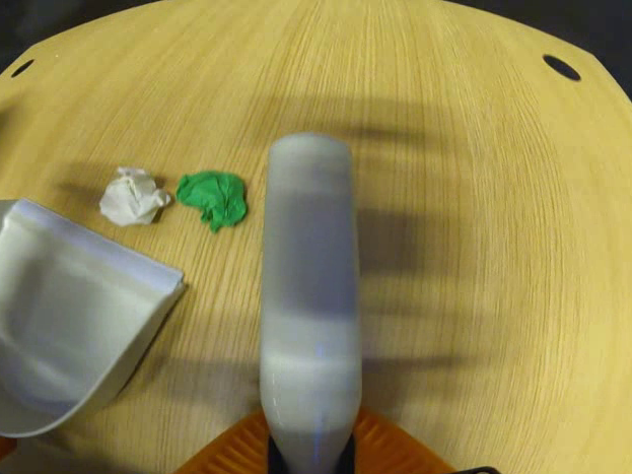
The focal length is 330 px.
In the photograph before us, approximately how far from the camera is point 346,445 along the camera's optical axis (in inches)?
3.68

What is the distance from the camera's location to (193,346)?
0.506 ft

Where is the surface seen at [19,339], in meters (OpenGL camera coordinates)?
(-0.201, -0.070, -0.149)

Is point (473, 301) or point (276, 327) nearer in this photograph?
point (276, 327)

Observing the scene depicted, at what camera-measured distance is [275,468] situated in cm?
8.1

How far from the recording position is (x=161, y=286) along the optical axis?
0.535 feet

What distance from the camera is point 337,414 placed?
0.305 feet

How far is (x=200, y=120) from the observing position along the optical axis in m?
0.21

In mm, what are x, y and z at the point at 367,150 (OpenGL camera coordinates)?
(32, 60, -196)

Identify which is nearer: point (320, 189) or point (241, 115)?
point (320, 189)

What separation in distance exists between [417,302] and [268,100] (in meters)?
0.18

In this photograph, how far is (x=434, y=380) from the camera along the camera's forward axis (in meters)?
0.14

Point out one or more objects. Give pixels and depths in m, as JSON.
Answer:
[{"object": "small grey broom", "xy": [307, 282], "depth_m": 0.109}, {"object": "green paper wad", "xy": [214, 196], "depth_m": 0.174}, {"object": "dustpan", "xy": [39, 323], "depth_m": 0.155}, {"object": "crumpled white paper", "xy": [133, 196], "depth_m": 0.168}]

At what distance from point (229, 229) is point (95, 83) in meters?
0.25

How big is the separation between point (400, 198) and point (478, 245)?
0.05 m

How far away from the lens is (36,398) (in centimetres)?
13.3

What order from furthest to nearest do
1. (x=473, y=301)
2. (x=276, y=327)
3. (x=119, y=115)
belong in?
(x=119, y=115), (x=473, y=301), (x=276, y=327)

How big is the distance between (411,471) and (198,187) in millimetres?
175
